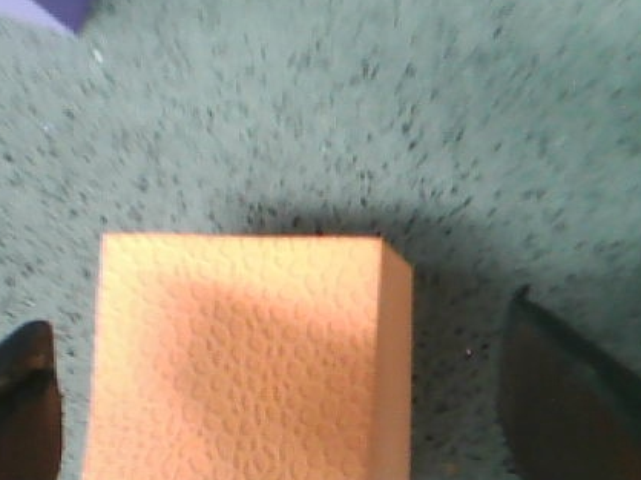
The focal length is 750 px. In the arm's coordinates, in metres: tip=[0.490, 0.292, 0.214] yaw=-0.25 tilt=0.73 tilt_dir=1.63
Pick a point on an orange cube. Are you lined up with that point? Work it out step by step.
Orange cube: at (250, 411)
Spot straight below the gripper: (326, 375)
Offset right in the picture ≈ -0.015 m
Offset up in the picture ≈ -0.006 m
Picture right, in the arm's axes = (cos(yaw), sin(yaw)) = (cos(-0.25), sin(-0.25)) = (0.969, -0.247)
Picture up, in the arm's axes = (-sin(yaw), cos(yaw)) = (0.247, 0.969)
Move = offset right × picture right + offset up × picture up = -0.015 × (0.969, -0.247) + (-0.006) × (0.247, 0.969) = (-0.016, -0.002) m
New position = tip + move = (0.490, 0.292) + (-0.016, -0.002) = (0.474, 0.290) m
Distance to move = √((-0.016)² + (-0.002)²) = 0.016 m
Lined up (within 0.02 m)? 0.016 < 0.02, so yes
